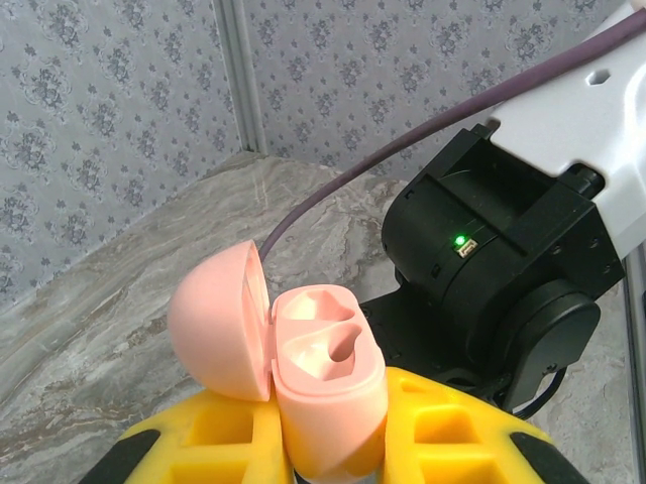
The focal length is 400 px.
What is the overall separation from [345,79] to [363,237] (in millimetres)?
331

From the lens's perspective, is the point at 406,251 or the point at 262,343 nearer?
the point at 262,343

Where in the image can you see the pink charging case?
(325,378)

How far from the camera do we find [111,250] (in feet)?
2.01

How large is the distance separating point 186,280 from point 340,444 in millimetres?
39

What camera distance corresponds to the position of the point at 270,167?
2.624 ft

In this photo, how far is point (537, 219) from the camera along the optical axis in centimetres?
12.9

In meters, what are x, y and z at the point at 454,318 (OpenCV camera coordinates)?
(0.046, 0.028, 0.144)

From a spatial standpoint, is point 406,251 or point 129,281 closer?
point 406,251

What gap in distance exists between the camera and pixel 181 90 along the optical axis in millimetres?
720

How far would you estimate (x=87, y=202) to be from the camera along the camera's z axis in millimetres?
608

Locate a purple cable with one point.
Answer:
[404, 139]

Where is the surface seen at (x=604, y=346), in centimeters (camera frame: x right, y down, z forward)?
(29.9, 11.2, 42.4)

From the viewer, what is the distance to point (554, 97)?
0.14 meters

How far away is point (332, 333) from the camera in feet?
0.27

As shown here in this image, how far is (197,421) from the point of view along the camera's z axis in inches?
2.59

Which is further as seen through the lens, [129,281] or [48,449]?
[129,281]

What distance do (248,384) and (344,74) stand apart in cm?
75.3

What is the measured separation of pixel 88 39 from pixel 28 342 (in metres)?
0.42
